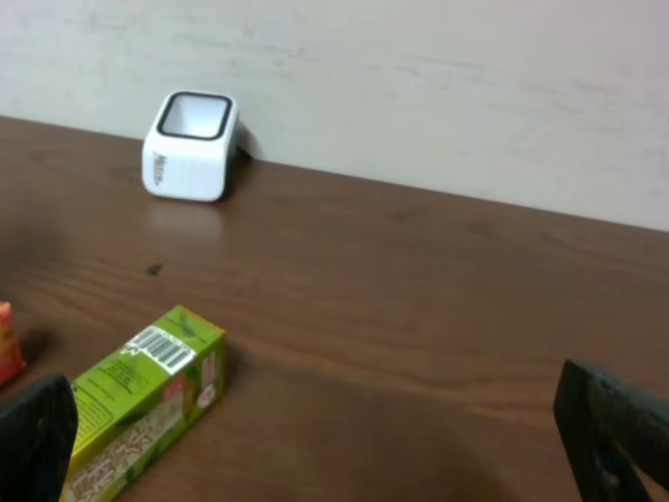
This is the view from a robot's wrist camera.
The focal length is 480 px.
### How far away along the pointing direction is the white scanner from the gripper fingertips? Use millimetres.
Looks like 404mm.

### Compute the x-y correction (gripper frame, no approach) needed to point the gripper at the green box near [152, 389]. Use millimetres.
Go 72mm left and 87mm down.

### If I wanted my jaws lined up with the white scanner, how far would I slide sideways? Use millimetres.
Maybe 119mm left.

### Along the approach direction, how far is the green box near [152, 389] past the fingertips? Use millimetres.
100mm in the pointing direction.

